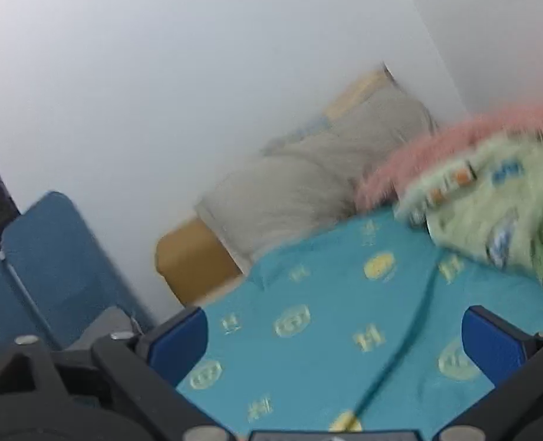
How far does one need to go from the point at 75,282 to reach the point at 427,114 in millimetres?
1250

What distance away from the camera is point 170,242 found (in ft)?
4.33

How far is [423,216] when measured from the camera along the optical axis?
30.55 inches

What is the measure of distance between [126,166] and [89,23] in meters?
0.49

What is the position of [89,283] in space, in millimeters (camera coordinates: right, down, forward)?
(-631, 216, 1404)

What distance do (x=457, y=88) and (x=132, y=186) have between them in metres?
1.09

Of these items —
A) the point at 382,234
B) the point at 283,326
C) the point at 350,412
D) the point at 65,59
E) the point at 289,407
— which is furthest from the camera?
the point at 65,59

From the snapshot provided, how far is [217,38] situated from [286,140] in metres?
0.39

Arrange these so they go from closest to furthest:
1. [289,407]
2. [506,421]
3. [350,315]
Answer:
[506,421], [289,407], [350,315]

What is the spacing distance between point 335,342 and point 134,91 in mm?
1013

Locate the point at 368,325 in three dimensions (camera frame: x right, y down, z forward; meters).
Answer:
(0.148, 0.164, 0.654)

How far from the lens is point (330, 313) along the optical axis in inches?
29.72

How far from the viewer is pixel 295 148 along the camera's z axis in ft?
3.83

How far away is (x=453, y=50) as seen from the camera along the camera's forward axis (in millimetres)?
1146

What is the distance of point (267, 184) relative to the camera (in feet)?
3.79

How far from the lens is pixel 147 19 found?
123.5 centimetres

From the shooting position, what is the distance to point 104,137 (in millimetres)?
1328

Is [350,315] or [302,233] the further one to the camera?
[302,233]

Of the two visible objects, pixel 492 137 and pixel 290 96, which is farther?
pixel 290 96

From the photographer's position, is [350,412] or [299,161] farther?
[299,161]

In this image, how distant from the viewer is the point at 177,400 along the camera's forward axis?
70mm

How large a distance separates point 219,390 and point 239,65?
0.94 meters

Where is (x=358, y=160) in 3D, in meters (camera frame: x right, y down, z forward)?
(0.224, -0.157, 1.111)
